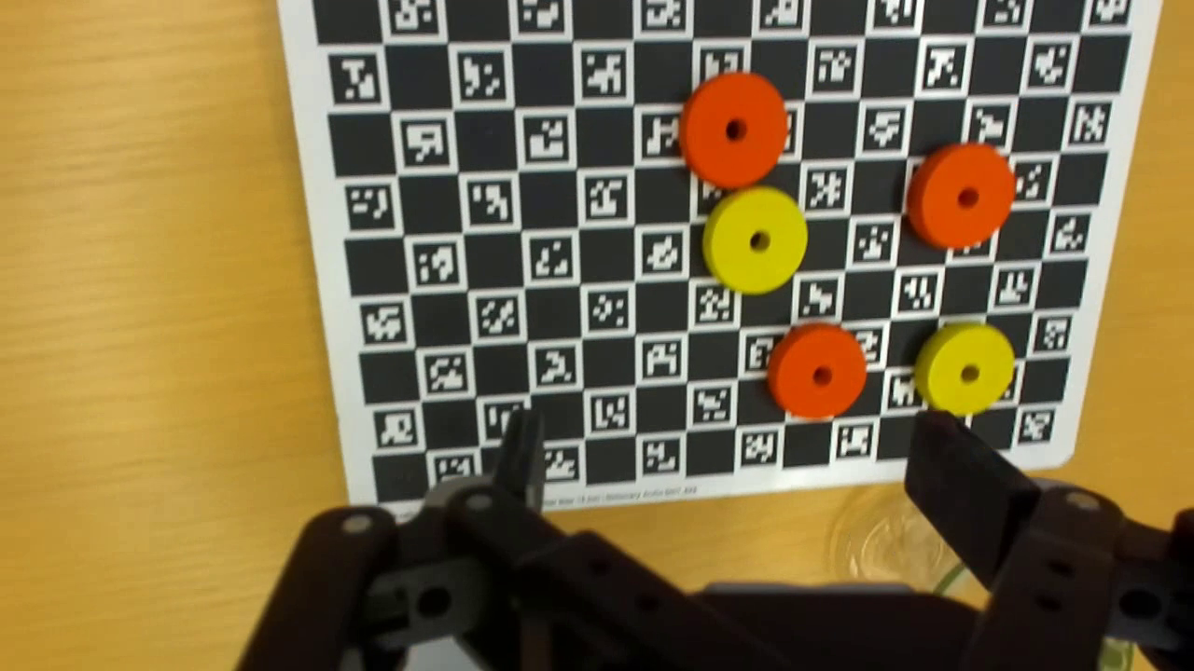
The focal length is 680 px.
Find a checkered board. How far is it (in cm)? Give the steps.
Position in the image: (520, 290)
Endpoints: (316, 257), (1110, 257)
Size in pixels = 1110 - 316 = 794 px
Actual size ≈ 29.9 cm
Distance from the camera = focal length * actual size / size in pixels = 680 * 29.9 / 794 = 25.6 cm
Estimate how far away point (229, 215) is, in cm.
23.9
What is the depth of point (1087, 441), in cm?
30.2
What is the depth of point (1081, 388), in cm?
28.5
